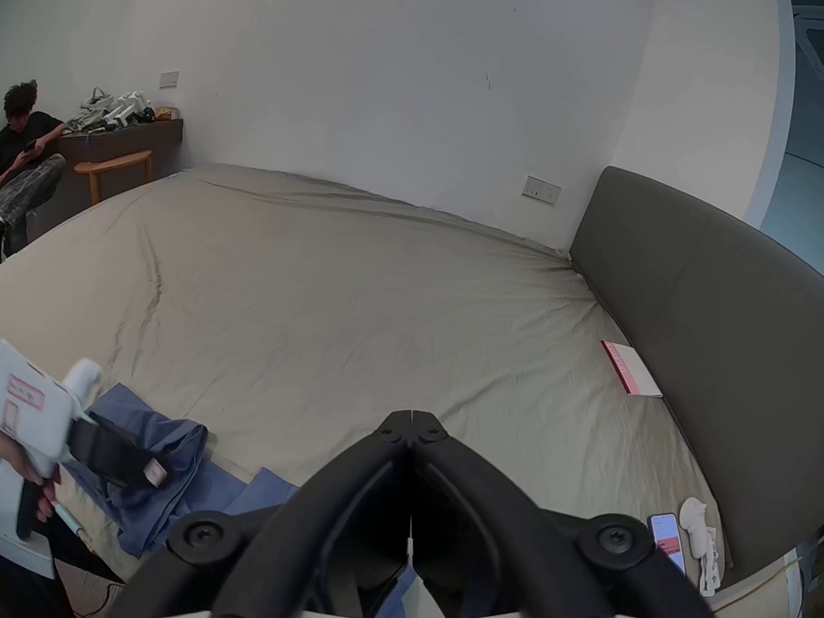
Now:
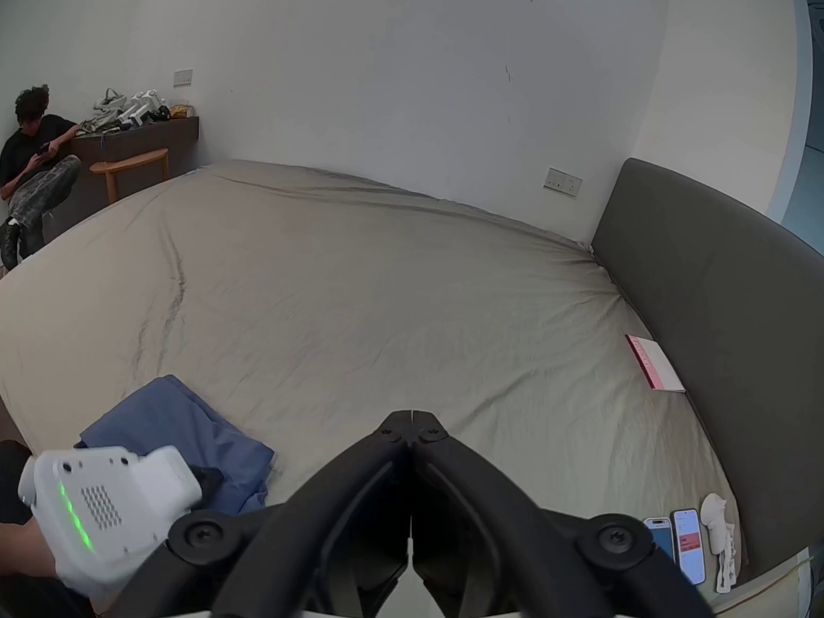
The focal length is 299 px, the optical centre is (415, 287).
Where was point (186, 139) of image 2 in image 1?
[169, 141]
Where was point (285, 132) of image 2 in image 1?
[267, 137]
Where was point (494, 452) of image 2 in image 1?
hidden
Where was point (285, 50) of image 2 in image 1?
[270, 55]
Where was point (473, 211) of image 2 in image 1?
[451, 218]
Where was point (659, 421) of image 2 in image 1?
[634, 426]
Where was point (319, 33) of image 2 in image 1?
[303, 39]
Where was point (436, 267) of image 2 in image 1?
[410, 273]
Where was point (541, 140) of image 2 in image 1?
[520, 149]
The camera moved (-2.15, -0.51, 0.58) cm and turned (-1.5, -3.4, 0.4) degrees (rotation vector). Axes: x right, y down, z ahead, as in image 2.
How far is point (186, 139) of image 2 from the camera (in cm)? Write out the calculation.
In image 1: (169, 141)
Lens distortion: too large to triangulate
Depth ~ 124.7 cm
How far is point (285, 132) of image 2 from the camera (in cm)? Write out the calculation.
In image 1: (267, 137)
Lens distortion: too large to triangulate
Depth ~ 129.4 cm
